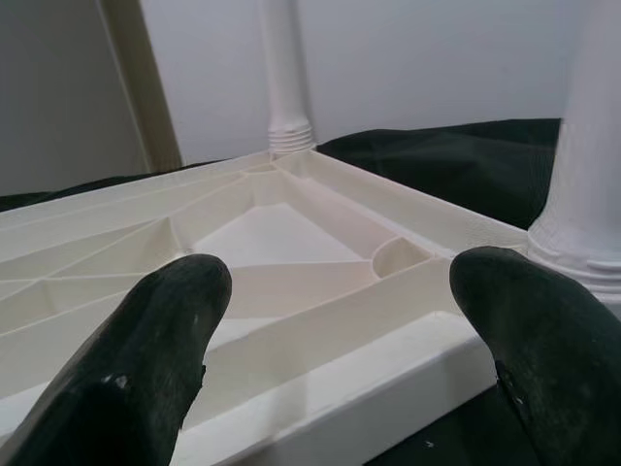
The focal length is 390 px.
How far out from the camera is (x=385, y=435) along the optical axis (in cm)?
15.6

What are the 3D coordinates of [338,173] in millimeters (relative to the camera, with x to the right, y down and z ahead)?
(27, -54, 386)

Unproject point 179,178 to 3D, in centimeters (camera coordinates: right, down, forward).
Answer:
(-13.6, -5.2, 40.8)

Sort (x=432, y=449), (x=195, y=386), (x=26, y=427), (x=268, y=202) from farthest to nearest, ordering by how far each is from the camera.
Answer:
(x=268, y=202) → (x=432, y=449) → (x=195, y=386) → (x=26, y=427)

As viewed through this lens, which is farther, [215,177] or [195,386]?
[215,177]

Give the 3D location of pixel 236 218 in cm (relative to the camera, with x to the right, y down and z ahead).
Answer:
(-7.6, -0.9, 40.3)

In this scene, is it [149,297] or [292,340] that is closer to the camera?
[149,297]

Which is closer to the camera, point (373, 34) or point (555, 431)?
point (555, 431)

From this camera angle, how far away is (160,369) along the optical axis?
0.066 m

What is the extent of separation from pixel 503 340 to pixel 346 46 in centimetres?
44.1

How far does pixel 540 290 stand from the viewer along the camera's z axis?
0.073m

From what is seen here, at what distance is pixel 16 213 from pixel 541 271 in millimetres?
407

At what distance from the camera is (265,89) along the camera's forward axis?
0.476m

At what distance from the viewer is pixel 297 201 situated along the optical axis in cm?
39.0

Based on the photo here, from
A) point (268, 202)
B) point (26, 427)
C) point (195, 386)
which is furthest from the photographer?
point (268, 202)

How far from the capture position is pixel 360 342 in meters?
0.185

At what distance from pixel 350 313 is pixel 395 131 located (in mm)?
356

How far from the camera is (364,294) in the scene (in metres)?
0.176

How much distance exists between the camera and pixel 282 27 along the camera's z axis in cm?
43.9

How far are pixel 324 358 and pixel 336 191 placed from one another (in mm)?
221

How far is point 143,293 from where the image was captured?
75 mm

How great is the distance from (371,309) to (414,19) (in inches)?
14.97

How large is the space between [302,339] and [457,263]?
92 mm
